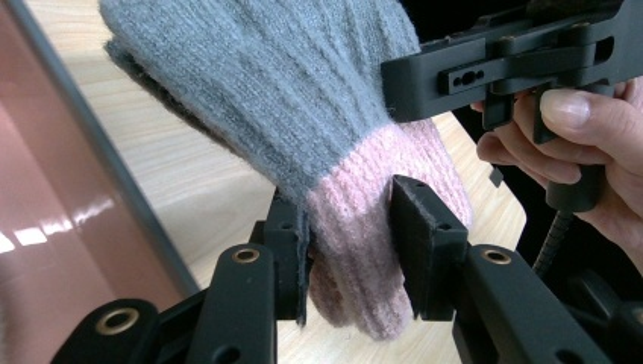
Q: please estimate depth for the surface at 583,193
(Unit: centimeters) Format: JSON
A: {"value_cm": 18.8}
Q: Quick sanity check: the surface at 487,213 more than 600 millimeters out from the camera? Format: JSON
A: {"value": false}
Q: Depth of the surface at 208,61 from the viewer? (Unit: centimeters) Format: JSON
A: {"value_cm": 9.5}
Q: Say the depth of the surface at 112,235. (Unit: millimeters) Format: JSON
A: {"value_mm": 157}
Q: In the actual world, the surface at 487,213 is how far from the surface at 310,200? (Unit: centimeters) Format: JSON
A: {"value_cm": 44.0}
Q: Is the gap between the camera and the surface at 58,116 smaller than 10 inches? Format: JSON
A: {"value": true}
